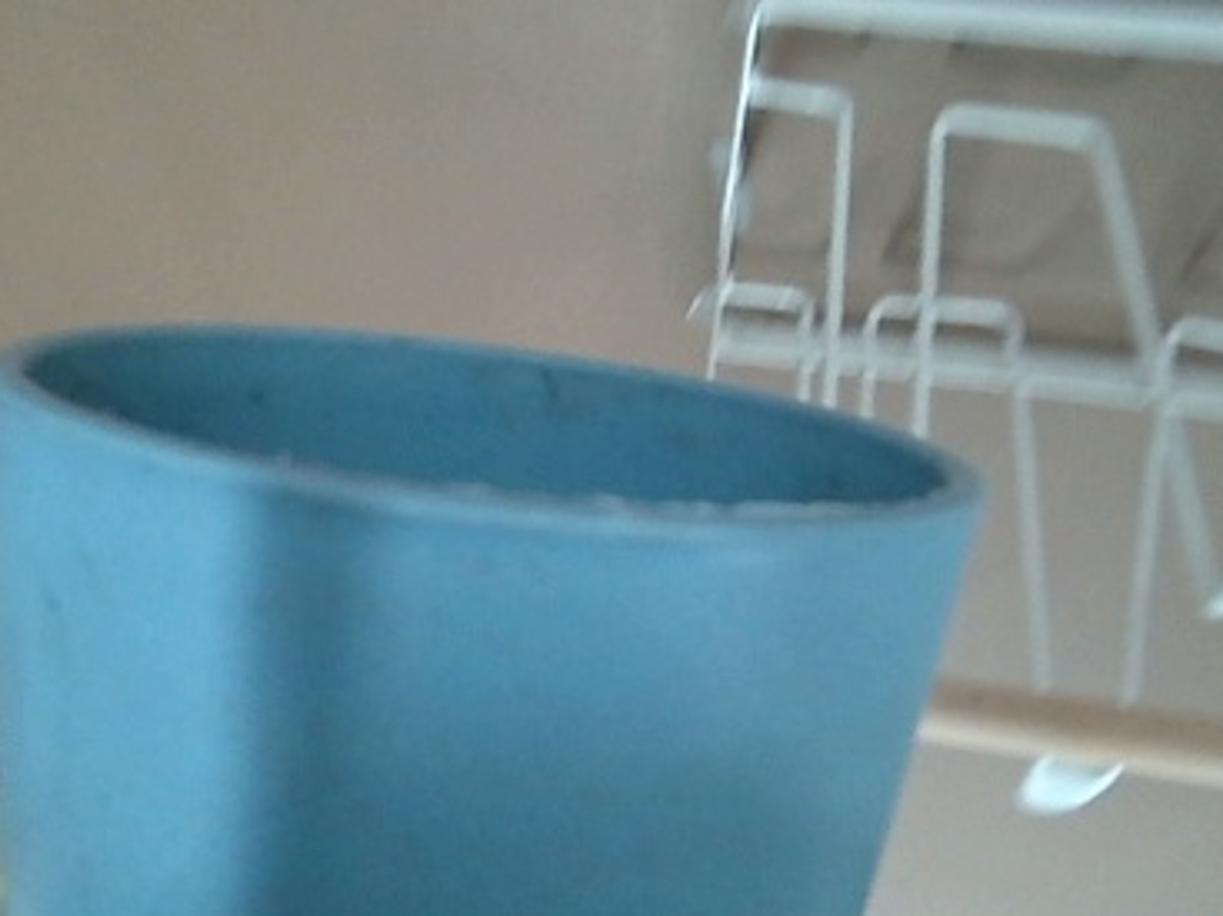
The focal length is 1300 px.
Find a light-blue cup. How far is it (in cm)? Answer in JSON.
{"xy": [461, 694], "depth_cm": 7.5}
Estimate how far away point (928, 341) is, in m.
0.41
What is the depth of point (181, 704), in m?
0.08
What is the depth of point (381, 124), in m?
0.40
